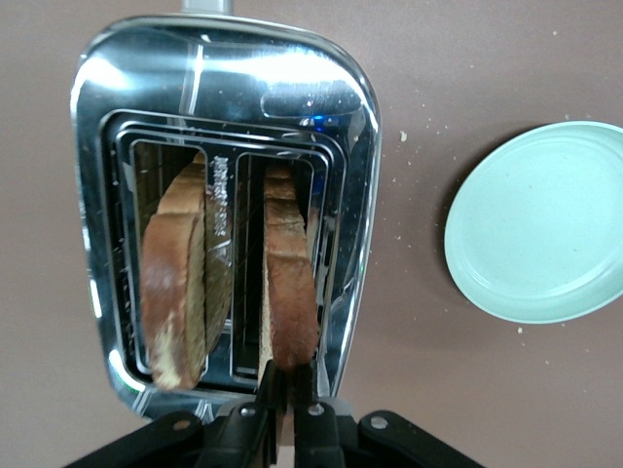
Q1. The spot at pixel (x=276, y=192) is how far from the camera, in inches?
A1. 7.6 in

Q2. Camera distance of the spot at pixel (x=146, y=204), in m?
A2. 0.200 m

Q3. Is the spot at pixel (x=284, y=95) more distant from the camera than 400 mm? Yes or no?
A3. no

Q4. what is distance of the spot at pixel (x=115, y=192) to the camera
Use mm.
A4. 191 mm

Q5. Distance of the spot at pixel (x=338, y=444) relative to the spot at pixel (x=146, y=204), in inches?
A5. 6.2 in

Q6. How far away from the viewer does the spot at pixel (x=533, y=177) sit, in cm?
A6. 34.4 cm

